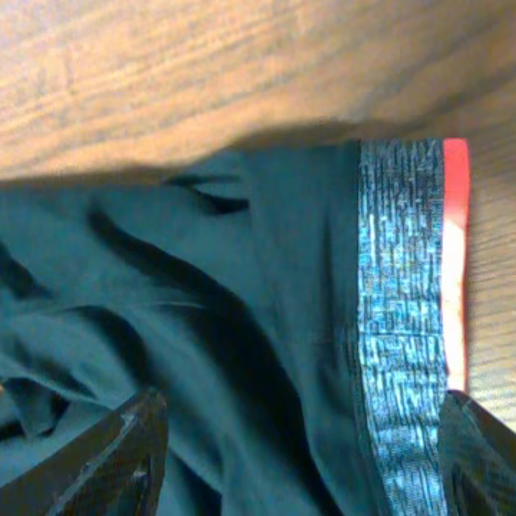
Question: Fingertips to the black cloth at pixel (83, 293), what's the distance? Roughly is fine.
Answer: Approximately 21 cm.

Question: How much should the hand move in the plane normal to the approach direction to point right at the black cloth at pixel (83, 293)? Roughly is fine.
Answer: Left 12 cm / down 6 cm.

